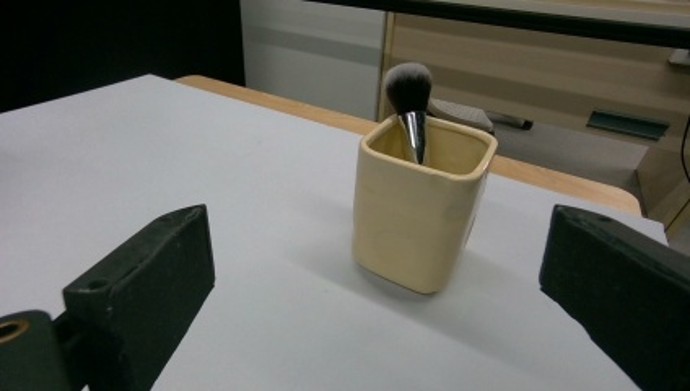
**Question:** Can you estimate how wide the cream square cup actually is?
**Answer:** 79 mm

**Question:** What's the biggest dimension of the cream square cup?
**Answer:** 125 mm

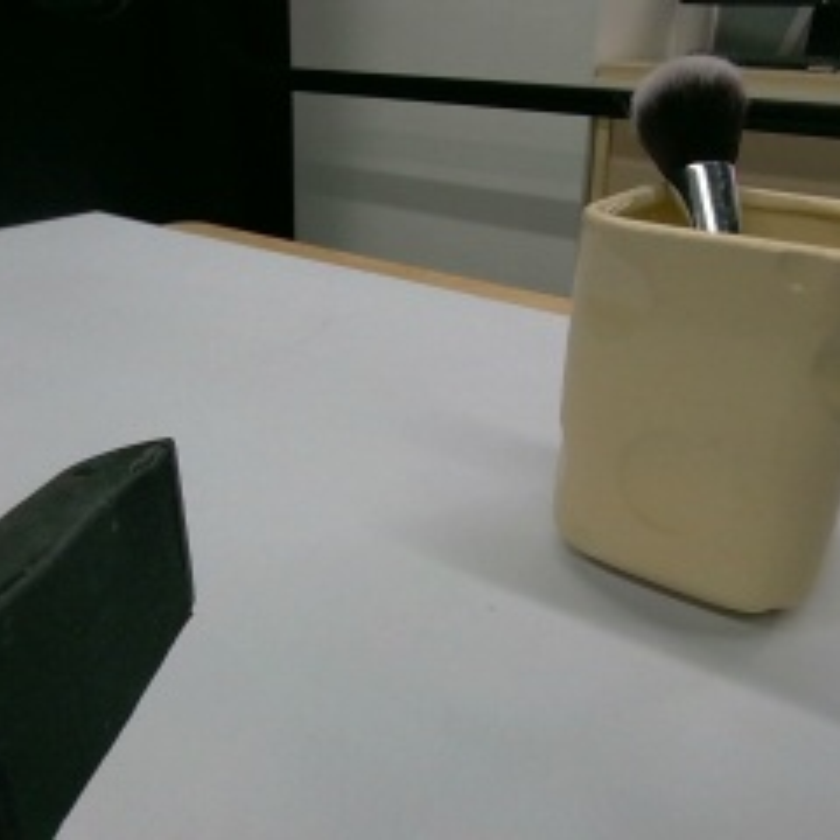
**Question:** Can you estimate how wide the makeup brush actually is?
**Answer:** 29 mm

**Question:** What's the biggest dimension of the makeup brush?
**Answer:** 46 mm

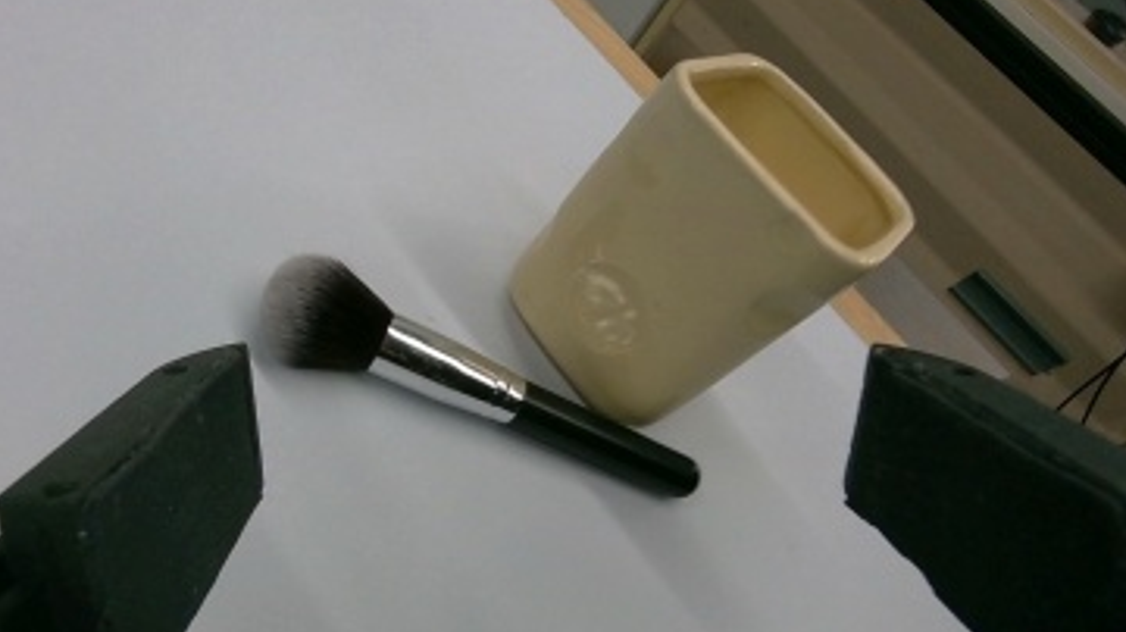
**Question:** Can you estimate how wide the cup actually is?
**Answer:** 76 mm

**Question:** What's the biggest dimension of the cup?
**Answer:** 130 mm

